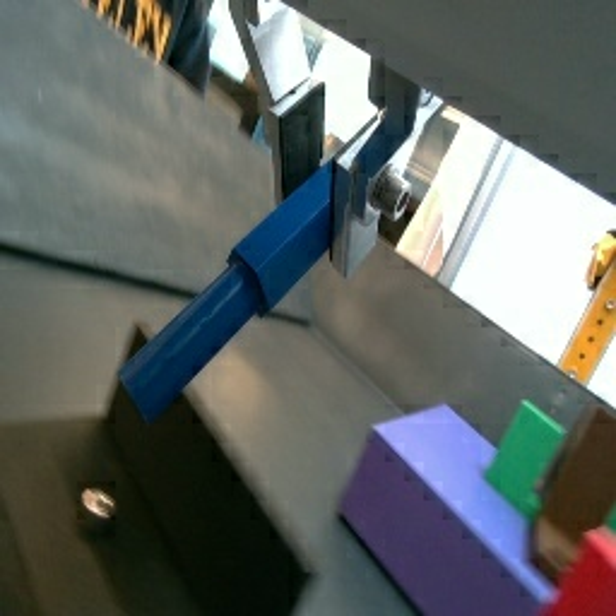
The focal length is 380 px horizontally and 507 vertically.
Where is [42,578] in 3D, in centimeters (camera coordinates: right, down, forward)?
(-8.3, 6.5, 12.0)

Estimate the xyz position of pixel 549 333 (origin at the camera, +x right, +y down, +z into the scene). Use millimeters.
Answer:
(351, 27, 525)

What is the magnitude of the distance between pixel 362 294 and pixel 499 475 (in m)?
0.323

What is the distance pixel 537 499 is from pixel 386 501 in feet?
0.444

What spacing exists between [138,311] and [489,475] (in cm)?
30.0

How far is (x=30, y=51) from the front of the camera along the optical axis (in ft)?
0.989

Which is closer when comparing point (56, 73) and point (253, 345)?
point (56, 73)

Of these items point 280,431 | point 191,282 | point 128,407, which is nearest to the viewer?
point 128,407

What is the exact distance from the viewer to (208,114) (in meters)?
0.486

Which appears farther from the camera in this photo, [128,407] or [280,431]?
[280,431]

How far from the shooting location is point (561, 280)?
1.741 feet

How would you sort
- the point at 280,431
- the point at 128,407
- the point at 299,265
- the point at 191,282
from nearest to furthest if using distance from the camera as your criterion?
the point at 299,265, the point at 128,407, the point at 280,431, the point at 191,282

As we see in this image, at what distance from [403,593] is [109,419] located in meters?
0.186

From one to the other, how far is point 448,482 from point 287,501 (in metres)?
0.105

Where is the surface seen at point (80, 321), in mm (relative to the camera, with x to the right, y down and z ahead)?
(-150, 7, 253)

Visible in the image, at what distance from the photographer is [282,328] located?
20.30 inches

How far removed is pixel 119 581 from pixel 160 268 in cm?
26.6

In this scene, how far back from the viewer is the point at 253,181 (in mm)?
545

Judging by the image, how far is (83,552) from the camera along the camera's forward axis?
0.132 meters

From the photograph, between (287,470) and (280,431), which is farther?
(280,431)

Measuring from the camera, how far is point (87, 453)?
0.166 m

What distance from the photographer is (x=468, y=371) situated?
19.82 inches

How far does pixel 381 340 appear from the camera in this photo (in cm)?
55.8
